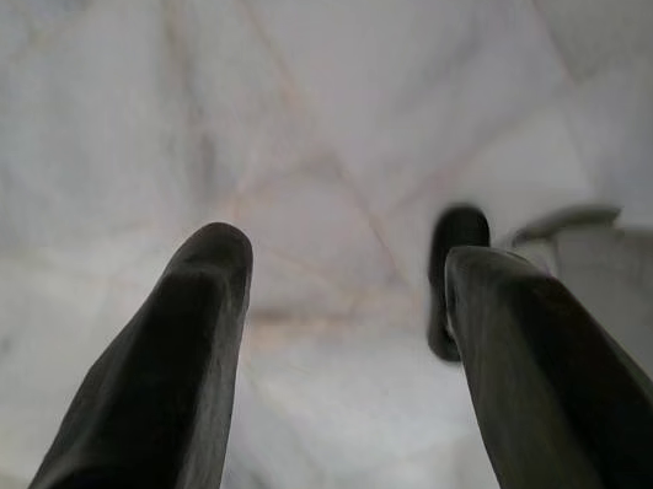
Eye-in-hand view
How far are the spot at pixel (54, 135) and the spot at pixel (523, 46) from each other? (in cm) ~60.0 cm
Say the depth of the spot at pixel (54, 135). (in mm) ~633 mm
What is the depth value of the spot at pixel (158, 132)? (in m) ~0.625 m
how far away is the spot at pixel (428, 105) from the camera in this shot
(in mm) ~605 mm
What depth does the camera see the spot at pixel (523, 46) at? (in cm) ~59.5 cm
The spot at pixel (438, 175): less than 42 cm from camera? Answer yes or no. no
